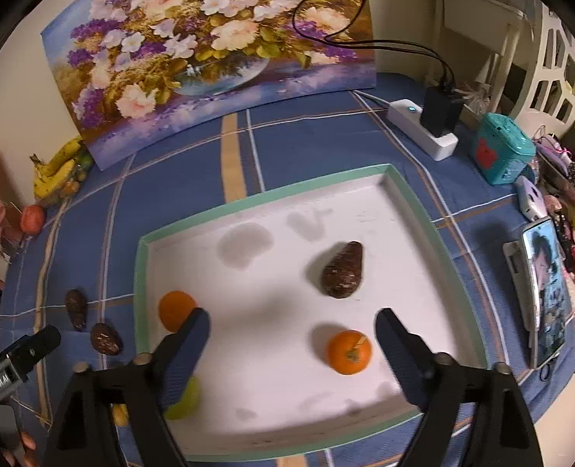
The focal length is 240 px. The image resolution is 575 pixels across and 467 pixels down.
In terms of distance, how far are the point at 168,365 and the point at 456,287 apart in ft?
0.709

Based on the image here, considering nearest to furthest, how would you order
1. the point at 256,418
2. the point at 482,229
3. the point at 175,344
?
the point at 175,344 < the point at 256,418 < the point at 482,229

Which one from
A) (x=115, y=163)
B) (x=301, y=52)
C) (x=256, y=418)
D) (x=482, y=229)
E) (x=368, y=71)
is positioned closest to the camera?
(x=256, y=418)

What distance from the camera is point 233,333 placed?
0.194 metres

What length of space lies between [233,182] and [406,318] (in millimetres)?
239

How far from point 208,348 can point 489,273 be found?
29.9 centimetres

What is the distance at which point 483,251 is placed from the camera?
197mm

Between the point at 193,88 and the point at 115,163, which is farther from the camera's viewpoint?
the point at 115,163

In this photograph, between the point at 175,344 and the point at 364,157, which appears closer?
the point at 175,344

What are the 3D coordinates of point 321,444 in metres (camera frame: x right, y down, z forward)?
(0.025, 0.158, 0.123)

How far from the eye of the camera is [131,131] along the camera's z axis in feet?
1.131

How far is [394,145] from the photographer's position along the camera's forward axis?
288mm

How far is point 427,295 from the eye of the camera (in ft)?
0.611

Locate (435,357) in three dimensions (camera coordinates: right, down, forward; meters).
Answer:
(0.052, 0.043, 0.063)

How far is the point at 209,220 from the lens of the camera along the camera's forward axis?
23.8 centimetres

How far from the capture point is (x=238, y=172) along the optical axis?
0.939ft

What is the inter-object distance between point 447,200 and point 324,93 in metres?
0.287

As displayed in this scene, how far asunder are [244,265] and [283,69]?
0.331 m

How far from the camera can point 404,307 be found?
0.607 feet

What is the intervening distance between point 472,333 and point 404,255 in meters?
0.103

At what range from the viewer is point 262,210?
24.7 centimetres

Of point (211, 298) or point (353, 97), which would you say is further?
point (353, 97)

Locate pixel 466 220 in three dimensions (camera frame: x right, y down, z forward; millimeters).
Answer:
(209, -19, 218)
